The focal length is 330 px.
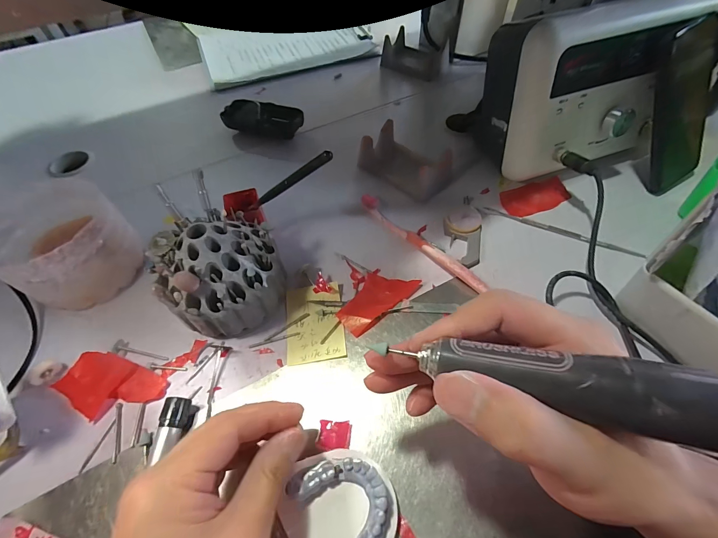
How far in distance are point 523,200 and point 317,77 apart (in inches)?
15.72

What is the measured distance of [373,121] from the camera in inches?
18.92

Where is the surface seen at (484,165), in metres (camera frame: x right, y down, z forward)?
(0.155, -0.127, 0.408)

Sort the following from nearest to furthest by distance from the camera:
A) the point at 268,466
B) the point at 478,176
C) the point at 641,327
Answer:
the point at 268,466 → the point at 641,327 → the point at 478,176

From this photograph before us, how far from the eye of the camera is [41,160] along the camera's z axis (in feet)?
1.441

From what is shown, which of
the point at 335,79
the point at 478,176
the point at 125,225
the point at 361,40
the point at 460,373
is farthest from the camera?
the point at 361,40

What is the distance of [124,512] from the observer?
0.141 meters

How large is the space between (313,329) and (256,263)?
0.255ft

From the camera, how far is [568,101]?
0.331m

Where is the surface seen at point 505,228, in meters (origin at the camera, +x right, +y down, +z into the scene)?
(0.160, -0.044, 0.360)

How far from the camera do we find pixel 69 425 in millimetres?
258

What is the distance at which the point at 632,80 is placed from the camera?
0.340 meters

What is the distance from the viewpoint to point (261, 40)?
62.6cm

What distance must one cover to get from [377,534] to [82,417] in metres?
0.241

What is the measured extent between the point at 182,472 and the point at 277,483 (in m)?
0.051

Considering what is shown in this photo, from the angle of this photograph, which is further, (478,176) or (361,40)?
(361,40)

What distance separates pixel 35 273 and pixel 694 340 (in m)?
0.508

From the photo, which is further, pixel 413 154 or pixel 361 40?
pixel 361 40

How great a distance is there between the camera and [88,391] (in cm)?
26.8

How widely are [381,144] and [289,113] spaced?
0.137m

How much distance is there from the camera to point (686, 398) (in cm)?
11.0

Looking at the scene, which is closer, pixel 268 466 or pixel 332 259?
pixel 268 466

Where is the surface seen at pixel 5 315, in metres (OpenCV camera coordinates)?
(-0.386, 0.051, 0.361)
